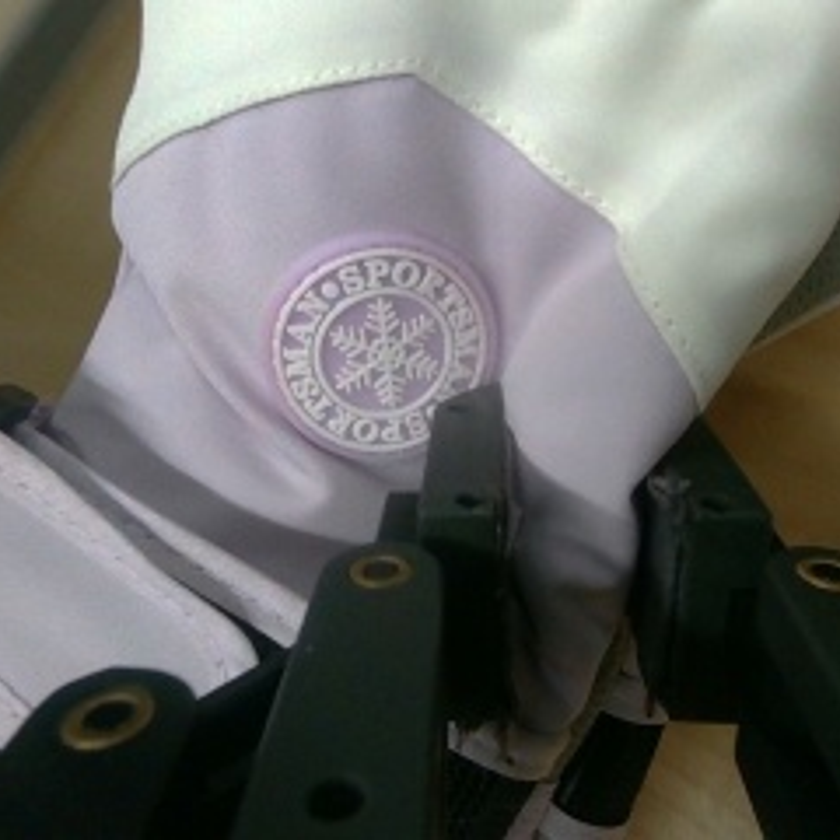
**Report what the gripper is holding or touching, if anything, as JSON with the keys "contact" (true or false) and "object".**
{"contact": true, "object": "pale purple and white fabric item"}

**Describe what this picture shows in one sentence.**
A black robotic gripper is closed around part of a pale purple and white fabric item, possibly a glove, that has a round badge with a snowflake and the word "SPORTSMAN" on it.

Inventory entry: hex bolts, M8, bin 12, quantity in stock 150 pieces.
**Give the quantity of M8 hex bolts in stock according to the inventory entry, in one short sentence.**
There are 150 pieces in stock.

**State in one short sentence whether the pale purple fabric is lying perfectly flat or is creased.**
The pale purple fabric is creased.

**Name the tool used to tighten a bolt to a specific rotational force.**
A torque wrench.

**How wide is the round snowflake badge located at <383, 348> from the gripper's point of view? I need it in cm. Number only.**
2.6

